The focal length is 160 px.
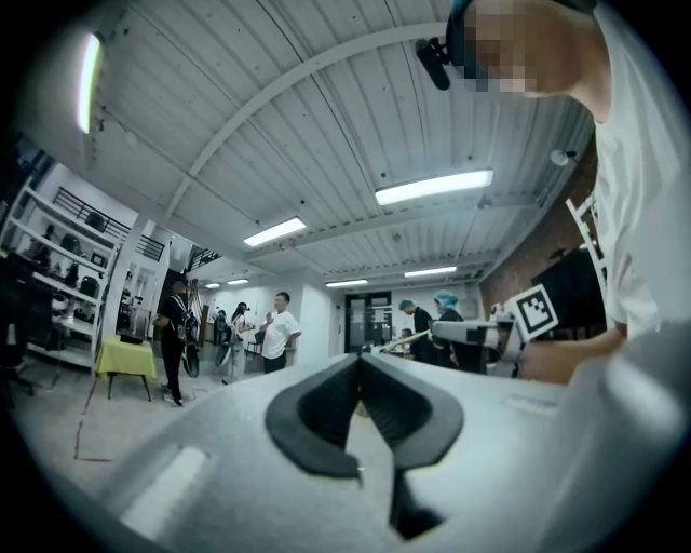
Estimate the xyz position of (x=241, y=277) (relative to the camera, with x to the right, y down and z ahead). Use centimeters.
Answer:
(-443.1, 9.1, 599.5)

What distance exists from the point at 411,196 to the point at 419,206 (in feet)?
3.357

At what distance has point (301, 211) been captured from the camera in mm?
3009

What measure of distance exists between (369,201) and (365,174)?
0.622 metres

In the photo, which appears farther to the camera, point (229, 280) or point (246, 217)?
point (229, 280)

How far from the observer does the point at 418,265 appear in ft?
16.534

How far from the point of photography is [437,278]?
19.877 ft

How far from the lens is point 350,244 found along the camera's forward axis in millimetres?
4219

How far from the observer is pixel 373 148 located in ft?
6.001

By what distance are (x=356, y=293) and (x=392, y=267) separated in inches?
95.17

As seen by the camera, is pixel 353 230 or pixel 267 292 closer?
pixel 353 230

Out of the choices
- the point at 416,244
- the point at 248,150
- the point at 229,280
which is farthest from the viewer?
the point at 229,280

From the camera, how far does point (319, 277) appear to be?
19.912 ft

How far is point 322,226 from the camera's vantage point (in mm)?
3474

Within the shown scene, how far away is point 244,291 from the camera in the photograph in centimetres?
614.8

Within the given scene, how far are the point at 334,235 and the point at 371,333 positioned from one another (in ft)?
15.551

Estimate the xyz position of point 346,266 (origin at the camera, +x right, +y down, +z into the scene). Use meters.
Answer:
(-0.097, -0.295, 5.529)

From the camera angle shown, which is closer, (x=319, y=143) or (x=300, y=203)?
(x=319, y=143)

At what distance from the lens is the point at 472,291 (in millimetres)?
5856

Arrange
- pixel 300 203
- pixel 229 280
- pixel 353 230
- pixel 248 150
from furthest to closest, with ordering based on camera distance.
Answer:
pixel 229 280, pixel 353 230, pixel 300 203, pixel 248 150

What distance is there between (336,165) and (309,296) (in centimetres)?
425.2

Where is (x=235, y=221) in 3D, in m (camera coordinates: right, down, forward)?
(-2.568, -1.206, 3.173)

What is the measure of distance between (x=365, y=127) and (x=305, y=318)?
5059 mm
